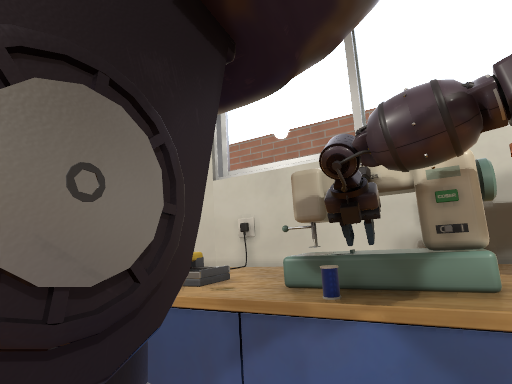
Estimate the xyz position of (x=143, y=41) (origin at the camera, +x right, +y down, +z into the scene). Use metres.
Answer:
(-0.025, -0.033, 0.066)

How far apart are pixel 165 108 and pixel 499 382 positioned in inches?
20.91

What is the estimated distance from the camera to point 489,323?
0.392 m

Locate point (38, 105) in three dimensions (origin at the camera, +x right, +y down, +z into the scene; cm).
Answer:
(-3.1, -1.2, 4.2)

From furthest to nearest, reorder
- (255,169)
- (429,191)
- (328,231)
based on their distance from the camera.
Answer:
(255,169) > (328,231) > (429,191)

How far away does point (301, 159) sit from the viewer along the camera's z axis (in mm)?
1304

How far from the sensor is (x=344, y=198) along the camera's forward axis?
54.5cm

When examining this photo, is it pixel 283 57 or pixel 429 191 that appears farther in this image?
pixel 429 191

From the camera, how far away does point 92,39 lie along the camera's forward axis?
55 mm

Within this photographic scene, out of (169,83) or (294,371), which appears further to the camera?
(294,371)

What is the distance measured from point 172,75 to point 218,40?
0.030 metres

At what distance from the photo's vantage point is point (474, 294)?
0.495 metres

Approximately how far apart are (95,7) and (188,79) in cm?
2.6

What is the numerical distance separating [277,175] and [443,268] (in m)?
0.825

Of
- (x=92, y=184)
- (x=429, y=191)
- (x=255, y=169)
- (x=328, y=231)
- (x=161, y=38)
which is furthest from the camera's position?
(x=255, y=169)

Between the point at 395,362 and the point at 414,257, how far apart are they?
18.8 cm

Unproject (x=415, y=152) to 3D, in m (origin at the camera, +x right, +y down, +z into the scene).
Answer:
(0.233, -0.058, 0.435)

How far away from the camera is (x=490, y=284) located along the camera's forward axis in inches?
19.22

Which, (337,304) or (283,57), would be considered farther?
(337,304)

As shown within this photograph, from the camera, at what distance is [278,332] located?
0.540 metres

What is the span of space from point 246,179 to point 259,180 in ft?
0.225

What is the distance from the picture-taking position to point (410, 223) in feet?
3.331

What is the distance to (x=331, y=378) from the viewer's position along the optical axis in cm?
48.6
